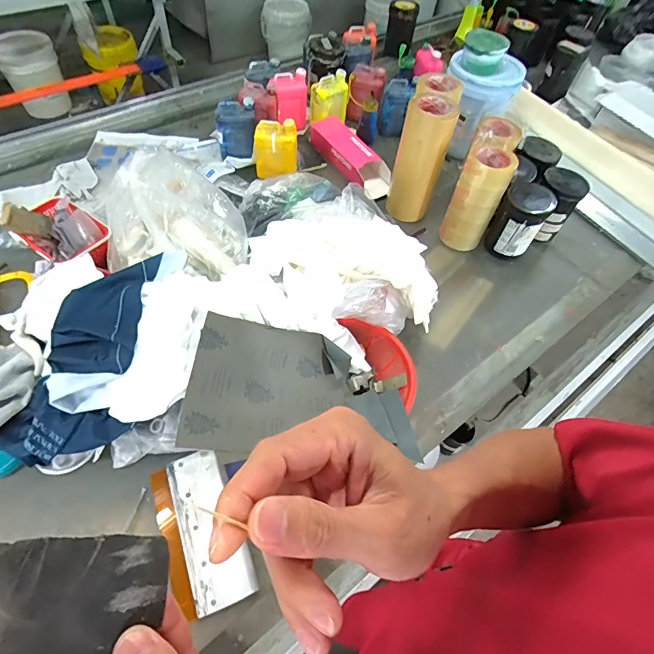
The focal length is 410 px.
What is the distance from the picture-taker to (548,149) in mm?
1067

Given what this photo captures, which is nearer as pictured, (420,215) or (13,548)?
(13,548)

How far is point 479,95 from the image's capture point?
3.611ft

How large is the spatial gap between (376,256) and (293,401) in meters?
0.330

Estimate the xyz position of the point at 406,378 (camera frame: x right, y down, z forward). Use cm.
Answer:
(14.8, 9.5, 77.3)

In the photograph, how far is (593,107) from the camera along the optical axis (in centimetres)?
163.7

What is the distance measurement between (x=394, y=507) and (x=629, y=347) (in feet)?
3.334

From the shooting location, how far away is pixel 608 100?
1634 mm

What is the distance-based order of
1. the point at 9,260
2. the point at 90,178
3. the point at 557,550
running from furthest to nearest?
1. the point at 90,178
2. the point at 9,260
3. the point at 557,550

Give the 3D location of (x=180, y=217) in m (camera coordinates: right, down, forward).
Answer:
(-0.307, -0.229, 0.868)

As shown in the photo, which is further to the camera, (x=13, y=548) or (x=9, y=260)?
(x=9, y=260)

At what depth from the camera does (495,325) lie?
971mm

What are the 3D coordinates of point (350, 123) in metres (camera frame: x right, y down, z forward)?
(0.076, -0.650, 1.324)

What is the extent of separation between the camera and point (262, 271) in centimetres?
80.1

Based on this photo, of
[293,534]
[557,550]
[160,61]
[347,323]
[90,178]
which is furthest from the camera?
[160,61]

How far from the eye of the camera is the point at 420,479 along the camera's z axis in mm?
217

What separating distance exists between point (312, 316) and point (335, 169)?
0.623 meters

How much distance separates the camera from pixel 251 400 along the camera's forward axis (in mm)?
679

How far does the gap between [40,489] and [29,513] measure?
0.122ft

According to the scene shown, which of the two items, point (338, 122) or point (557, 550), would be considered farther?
point (338, 122)

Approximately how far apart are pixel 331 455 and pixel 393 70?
146.3 cm

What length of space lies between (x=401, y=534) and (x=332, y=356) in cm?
58.7

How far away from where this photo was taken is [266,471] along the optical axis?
173 mm
